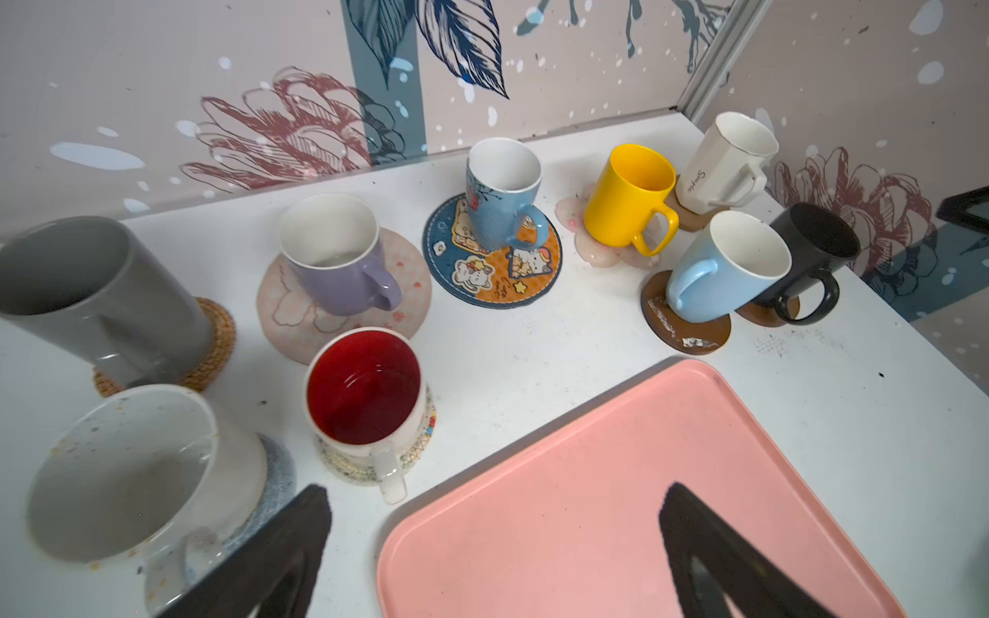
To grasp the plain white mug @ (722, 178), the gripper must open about 9 centimetres.
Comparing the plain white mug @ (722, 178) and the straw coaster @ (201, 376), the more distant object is the plain white mug.
